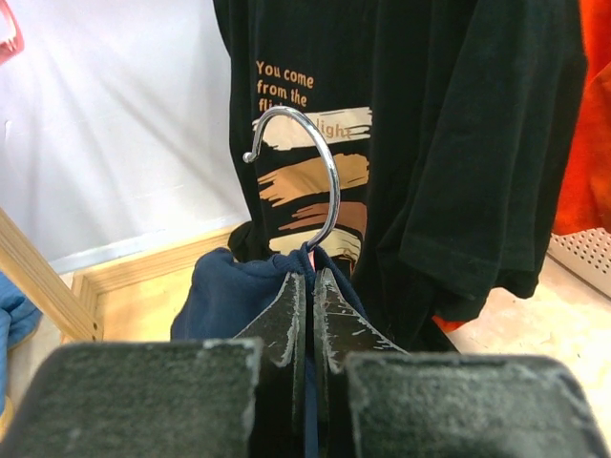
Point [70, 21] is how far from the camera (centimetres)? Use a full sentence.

The camera's distance to point [70, 21] comes out to 49.6 cm.

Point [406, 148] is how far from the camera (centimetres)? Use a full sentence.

The camera's distance to point [406, 148] comes out to 27.5 cm.

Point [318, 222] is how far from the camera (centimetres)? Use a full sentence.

The camera's distance to point [318, 222] comes out to 47.3 cm.

